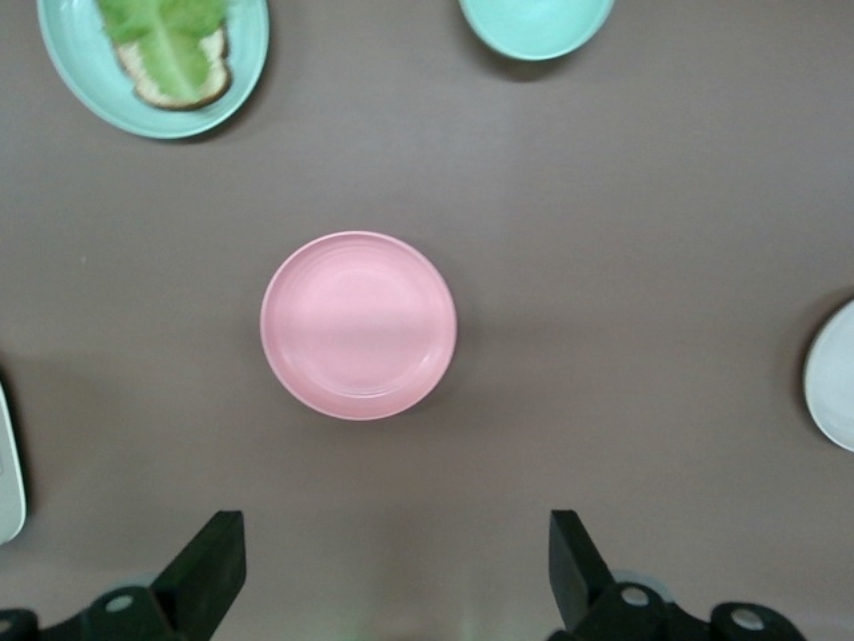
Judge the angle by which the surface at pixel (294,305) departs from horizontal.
roughly 22°
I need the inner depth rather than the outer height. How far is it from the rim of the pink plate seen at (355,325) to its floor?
roughly 0.8 inches
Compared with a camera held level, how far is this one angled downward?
roughly 77°
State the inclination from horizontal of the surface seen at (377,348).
roughly 1°
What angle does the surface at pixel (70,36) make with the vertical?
roughly 66°
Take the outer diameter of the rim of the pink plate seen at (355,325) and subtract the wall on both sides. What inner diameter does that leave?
roughly 7.4 inches
